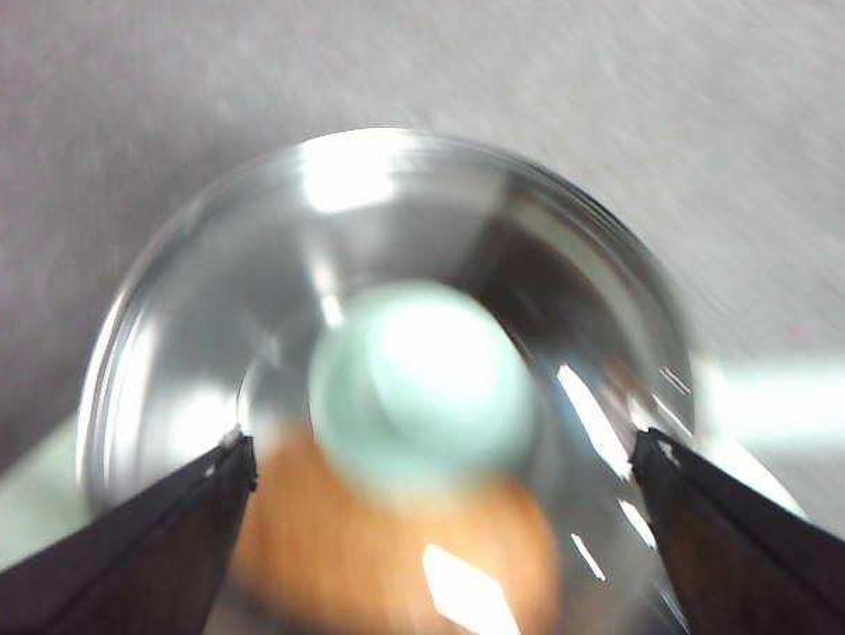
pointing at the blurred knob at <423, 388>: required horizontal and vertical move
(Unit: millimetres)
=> Left by 6 millimetres; up by 5 millimetres
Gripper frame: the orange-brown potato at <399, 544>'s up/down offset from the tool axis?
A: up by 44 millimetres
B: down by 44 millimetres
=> B
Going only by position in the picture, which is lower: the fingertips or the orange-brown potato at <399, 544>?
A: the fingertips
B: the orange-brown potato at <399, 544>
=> B
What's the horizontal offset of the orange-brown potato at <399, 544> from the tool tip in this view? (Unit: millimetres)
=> Left by 13 millimetres
